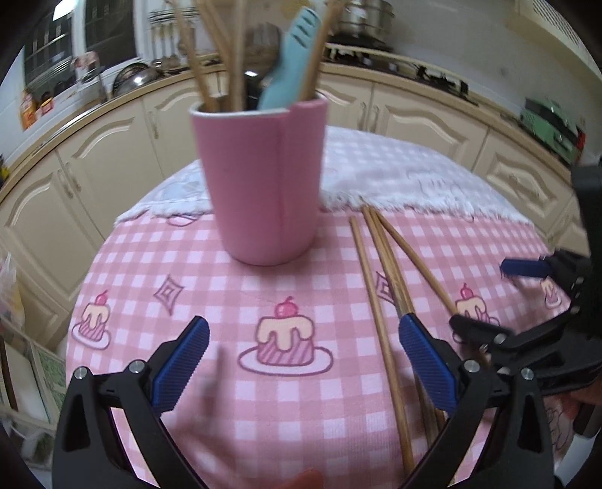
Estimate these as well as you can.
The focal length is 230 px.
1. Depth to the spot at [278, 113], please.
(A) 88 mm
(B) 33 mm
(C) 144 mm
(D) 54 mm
(A) 88 mm
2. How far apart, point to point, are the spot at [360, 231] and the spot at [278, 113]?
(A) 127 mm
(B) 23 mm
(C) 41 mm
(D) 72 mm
(A) 127 mm
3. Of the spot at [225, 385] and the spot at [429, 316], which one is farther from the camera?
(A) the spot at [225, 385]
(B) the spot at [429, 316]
(B) the spot at [429, 316]
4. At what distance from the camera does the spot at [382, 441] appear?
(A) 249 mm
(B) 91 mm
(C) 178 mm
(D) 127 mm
(B) 91 mm
